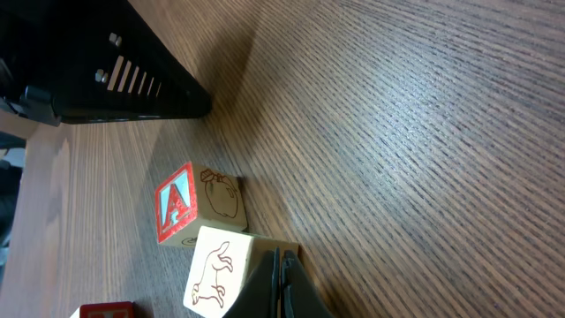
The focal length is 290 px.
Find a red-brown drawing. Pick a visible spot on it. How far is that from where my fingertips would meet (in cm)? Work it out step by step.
Where the fingertips would meet: at (279, 263), depth ≈ 9.5 cm
Red-brown drawing: at (208, 290), depth ≈ 9.9 cm
Ahead = object depth - fingertip depth = 9.9 - 9.5 = 0.4 cm
Right of the fingertips ≈ -2.4 cm
Down from the fingertips ≈ 1.1 cm
Distance = sqrt(ahead^2 + right^2 + down^2) = sqrt(0.4^2 + (-2.4)^2 + 1.1^2) = 2.7 cm
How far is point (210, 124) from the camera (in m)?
0.182
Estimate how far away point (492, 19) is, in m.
0.097
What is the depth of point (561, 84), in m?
0.080
